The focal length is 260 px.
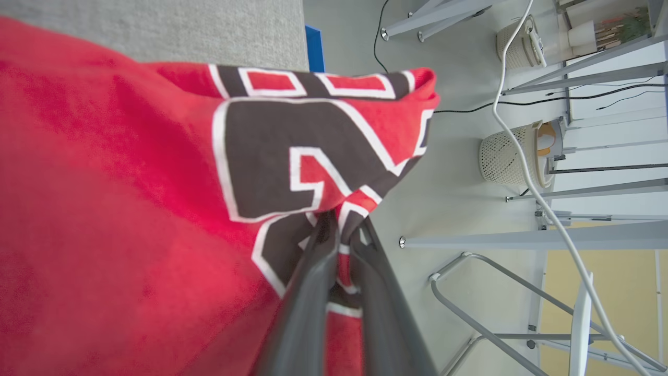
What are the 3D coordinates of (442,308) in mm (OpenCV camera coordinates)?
(491, 547, 1139)

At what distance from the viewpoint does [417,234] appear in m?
1.036

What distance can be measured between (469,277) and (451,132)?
0.746m

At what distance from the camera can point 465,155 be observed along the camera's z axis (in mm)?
1320

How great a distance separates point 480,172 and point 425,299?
31.17 inches

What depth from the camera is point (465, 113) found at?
1338 mm

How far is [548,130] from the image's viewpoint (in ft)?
3.900

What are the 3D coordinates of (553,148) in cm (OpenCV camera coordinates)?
(107.6, -18.5, 122.3)

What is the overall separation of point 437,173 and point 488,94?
752 millimetres

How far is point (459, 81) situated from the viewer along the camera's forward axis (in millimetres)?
1265

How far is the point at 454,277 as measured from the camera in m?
1.222

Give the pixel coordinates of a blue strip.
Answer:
[313, 49]

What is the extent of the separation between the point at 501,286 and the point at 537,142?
0.912m

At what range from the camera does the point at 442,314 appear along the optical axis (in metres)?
1.134

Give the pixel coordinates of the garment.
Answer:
(130, 208)

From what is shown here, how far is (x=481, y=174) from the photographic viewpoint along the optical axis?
143.0cm
